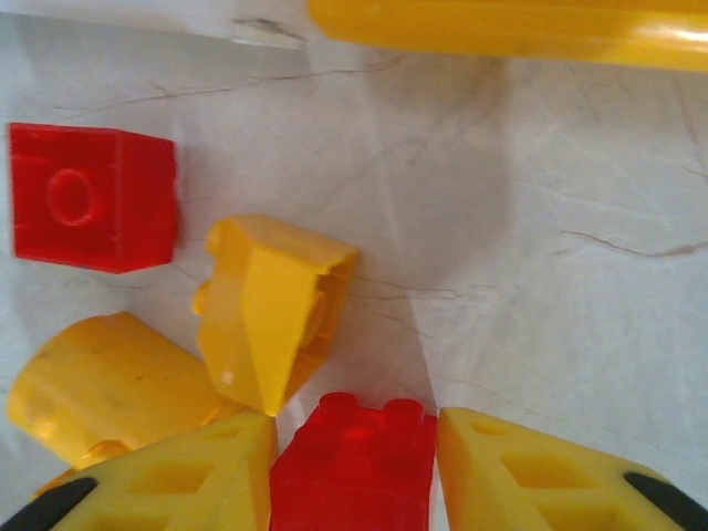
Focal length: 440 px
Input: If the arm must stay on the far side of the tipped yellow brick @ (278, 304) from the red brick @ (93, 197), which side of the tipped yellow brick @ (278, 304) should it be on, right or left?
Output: right
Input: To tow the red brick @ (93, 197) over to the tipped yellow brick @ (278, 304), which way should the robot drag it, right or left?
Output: right
